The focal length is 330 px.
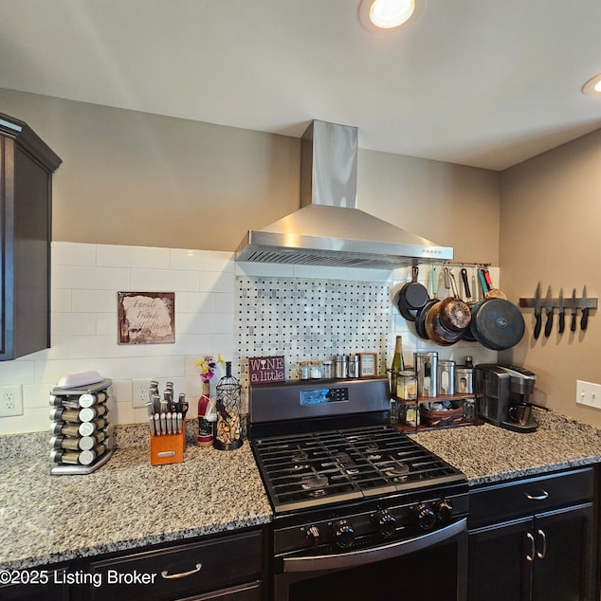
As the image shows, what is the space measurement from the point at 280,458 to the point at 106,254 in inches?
46.3

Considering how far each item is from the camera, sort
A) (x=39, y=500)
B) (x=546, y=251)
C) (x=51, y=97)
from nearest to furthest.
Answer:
(x=39, y=500)
(x=51, y=97)
(x=546, y=251)

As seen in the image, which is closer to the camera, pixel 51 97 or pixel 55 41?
pixel 55 41

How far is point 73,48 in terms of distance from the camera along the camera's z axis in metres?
1.18

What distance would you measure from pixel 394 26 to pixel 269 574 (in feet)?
5.87

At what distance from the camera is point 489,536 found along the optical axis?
4.40ft

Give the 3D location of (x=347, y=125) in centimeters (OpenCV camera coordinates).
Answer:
(23, -87, 166)

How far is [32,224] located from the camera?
4.28 ft

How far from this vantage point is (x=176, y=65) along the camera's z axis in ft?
4.14

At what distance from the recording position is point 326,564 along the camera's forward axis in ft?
3.42

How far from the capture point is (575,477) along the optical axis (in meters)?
1.47

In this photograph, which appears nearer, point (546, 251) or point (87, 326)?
point (87, 326)

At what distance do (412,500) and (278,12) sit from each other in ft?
5.50

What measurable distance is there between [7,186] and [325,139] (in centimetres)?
130

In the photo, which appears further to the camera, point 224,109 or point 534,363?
point 534,363

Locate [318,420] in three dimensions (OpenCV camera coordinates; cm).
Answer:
(9, 61, 169)

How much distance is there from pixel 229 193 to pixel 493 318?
1.60 m

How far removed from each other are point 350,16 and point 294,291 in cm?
112

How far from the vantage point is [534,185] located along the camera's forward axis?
196cm

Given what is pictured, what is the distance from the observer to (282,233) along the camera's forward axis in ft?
4.00

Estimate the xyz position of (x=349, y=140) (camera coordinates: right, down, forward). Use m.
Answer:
(0.24, -0.80, 1.67)

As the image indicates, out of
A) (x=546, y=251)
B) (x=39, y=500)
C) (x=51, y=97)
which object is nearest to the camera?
(x=39, y=500)

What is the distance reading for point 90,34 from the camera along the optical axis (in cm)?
112
